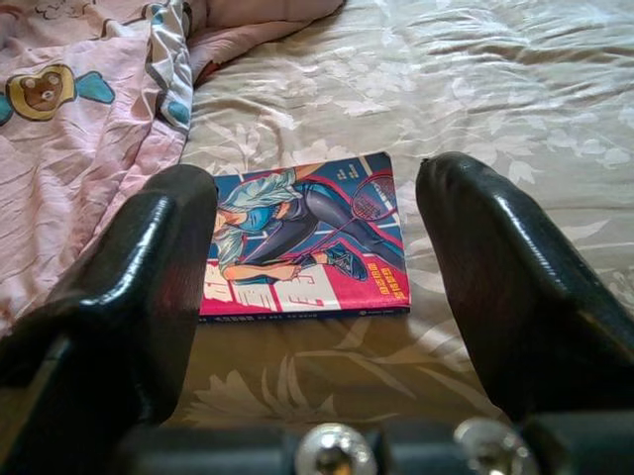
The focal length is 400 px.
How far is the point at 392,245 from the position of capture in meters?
0.315

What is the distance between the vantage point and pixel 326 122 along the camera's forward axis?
1.447ft

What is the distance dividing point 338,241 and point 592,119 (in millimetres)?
296

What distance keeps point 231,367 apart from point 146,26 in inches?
21.30

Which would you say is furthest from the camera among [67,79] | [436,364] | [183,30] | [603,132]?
[183,30]

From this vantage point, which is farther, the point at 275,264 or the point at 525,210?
the point at 275,264

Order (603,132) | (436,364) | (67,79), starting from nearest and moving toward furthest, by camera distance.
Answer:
(436,364) < (603,132) < (67,79)

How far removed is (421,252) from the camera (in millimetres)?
323

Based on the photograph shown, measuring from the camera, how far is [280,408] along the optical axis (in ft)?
1.022

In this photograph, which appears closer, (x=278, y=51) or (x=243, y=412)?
(x=243, y=412)

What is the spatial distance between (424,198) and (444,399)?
0.255 meters

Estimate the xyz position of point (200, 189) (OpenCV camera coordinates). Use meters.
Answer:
(-0.024, -0.010, 0.083)

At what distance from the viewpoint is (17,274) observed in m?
0.333

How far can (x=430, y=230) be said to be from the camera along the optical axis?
9.6cm

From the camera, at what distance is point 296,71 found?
51.1 centimetres

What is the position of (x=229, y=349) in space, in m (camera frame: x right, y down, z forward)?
(-0.065, 0.090, 0.308)

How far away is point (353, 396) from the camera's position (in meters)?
0.304

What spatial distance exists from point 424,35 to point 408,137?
8.43 inches

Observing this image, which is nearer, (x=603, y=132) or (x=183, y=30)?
(x=603, y=132)

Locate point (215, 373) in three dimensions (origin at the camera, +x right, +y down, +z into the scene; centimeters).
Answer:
(-7.6, 10.9, 31.0)

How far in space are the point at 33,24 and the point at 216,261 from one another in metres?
0.615

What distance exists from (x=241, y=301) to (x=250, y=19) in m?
0.431

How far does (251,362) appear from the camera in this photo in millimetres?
306
